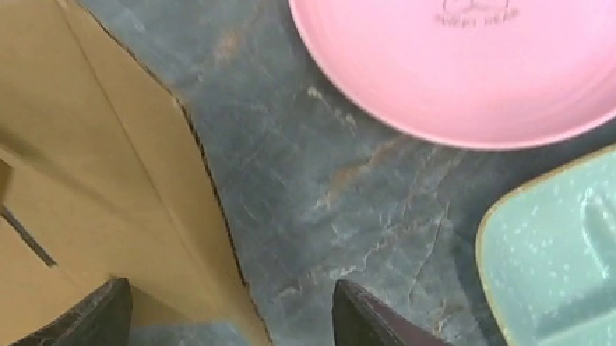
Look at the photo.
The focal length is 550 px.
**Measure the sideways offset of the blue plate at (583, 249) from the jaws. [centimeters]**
16.6 centimeters to the right

